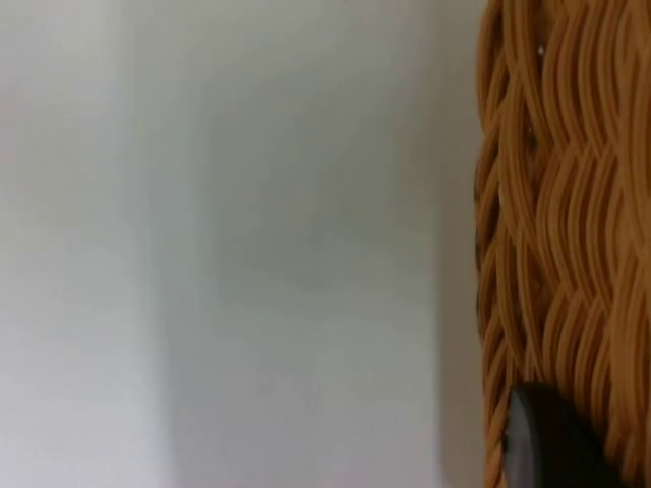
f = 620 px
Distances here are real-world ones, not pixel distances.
Give an estimate of the distance between the point at 341,406 and the point at 136,324.
0.069 m

What is the distance between the camera and the point at 193,17?
0.180 m

Tell me how far into the scene the point at 341,406 sits, measured from the camera.
0.203 m

How far from the camera would you say the point at 85,217 is?
0.175 m

What's the length of the vector from the point at 85,217 to the point at 148,130?
0.030 m

Please report the distance between the lens and the point at 148,130.
0.179 m

